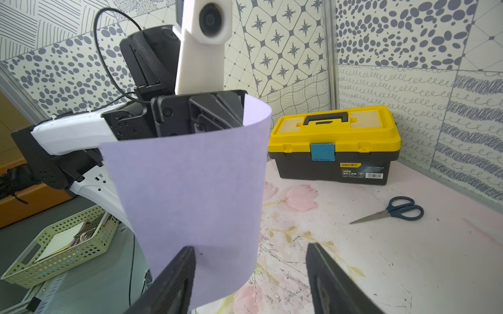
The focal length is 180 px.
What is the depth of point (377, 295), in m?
0.342
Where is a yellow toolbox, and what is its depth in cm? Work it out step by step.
Location: (334, 128)
Endpoints: (332, 180), (337, 110)
Apparent size = √((337 − 332)² + (180 − 110)²) = 70 px
Physical size ≈ 21.6 cm
Distance = focal length × physical size / apparent size = 180 × 21.6 / 70 = 55.5 cm
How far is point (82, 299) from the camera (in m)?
0.517
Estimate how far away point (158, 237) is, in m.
0.090
